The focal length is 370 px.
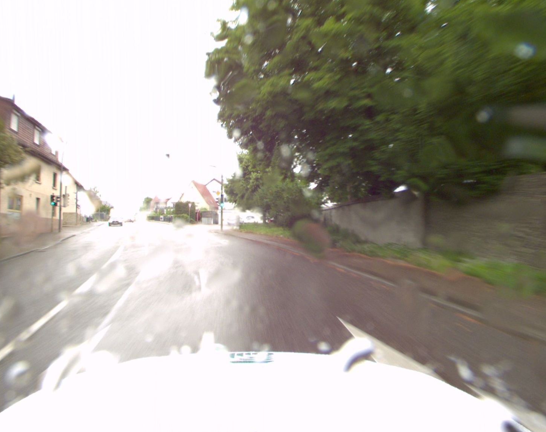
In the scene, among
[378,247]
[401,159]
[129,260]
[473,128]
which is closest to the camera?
[473,128]

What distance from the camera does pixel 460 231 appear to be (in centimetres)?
1088

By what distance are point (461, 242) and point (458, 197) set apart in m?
1.27

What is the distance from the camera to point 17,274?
9196 millimetres

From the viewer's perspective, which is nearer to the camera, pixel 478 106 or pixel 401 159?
pixel 478 106

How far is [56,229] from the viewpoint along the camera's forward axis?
2951cm

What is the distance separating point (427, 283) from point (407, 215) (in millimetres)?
6532

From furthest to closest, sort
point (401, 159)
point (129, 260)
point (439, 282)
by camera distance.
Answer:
point (129, 260) > point (401, 159) > point (439, 282)

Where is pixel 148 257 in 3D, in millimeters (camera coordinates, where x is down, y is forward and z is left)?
(1465, 12743, 4508)

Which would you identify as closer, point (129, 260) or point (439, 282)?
point (439, 282)

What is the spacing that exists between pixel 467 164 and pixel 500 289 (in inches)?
123

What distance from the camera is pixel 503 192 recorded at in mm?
9317

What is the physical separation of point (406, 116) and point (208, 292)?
6857 millimetres

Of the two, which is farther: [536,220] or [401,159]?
[401,159]

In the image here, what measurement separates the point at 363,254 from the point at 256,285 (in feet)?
20.3

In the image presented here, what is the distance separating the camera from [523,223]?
28.4ft

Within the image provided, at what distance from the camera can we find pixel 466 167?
9.11 meters

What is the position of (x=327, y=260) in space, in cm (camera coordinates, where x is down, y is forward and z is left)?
(133, 1141, -161)

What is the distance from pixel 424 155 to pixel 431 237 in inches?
135

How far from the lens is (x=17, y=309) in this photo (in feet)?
18.7

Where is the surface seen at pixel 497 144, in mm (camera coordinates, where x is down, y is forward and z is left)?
(-1621, 8949, -5113)

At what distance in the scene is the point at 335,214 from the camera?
964 inches

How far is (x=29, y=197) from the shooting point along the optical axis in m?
24.8
